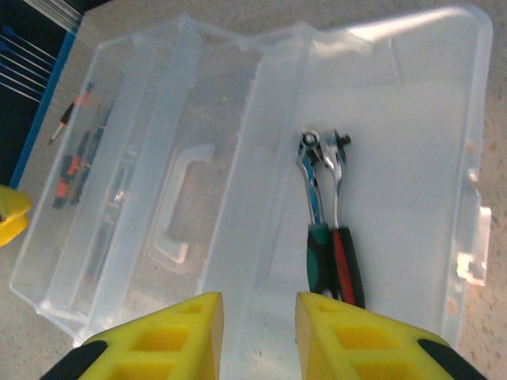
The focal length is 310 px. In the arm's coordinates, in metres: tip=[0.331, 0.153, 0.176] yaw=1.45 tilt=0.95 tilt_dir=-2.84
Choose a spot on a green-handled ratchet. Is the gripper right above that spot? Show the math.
Green-handled ratchet: at (316, 245)
Going straight down, the gripper lands at: (371, 311)
Error right in the image ≈ -0.030 m
Error up in the image ≈ 0.048 m
Image right, in the arm's axes = (cos(yaw), sin(yaw)) = (cos(1.45), sin(1.45)) = (0.121, 0.993)
Image up, in the arm's axes = (-sin(yaw), cos(yaw)) = (-0.993, 0.121)
Move = error right * image right + error up * image up = -0.030 * (0.121, 0.993) + 0.048 * (-0.993, 0.121) = (-0.051, -0.024) m
Goal = tip + move = (0.331, 0.153) + (-0.051, -0.024) = (0.280, 0.129) m
Length of the move = sqrt((-0.051)^2 + (-0.024)^2) = 0.056 m
Lined up (within 0.02 m)? 0.056 >= 0.02, so no
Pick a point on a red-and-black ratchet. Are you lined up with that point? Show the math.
Red-and-black ratchet: at (345, 261)
Going straight down, the gripper lands at: (371, 311)
Error right in the image ≈ -0.009 m
Error up in the image ≈ 0.033 m
Image right, in the arm's axes = (cos(yaw), sin(yaw)) = (cos(1.45), sin(1.45)) = (0.121, 0.993)
Image up, in the arm's axes = (-sin(yaw), cos(yaw)) = (-0.993, 0.121)
Move = error right * image right + error up * image up = -0.009 * (0.121, 0.993) + 0.033 * (-0.993, 0.121) = (-0.034, -0.005) m
Goal = tip + move = (0.331, 0.153) + (-0.034, -0.005) = (0.297, 0.148) m
Length of the move = sqrt((-0.034)^2 + (-0.005)^2) = 0.034 m
Lined up (within 0.02 m)? 0.034 >= 0.02, so no
